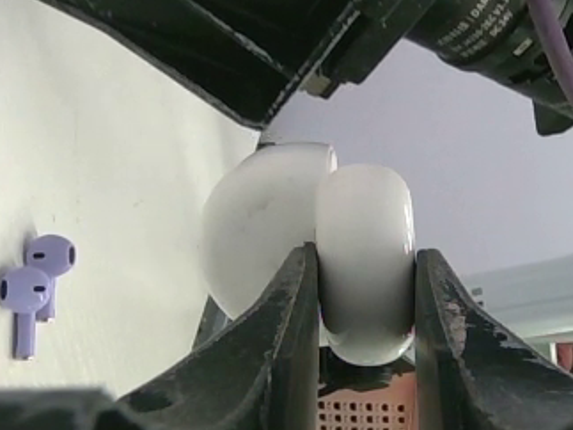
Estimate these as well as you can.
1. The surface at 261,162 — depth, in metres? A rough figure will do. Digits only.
0.15
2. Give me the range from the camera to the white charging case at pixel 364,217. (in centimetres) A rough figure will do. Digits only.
13
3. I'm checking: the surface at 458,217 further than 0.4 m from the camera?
yes
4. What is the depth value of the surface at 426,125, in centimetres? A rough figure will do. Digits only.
82
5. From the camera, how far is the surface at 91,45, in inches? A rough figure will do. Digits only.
13
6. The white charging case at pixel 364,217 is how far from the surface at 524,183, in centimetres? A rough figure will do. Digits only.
77
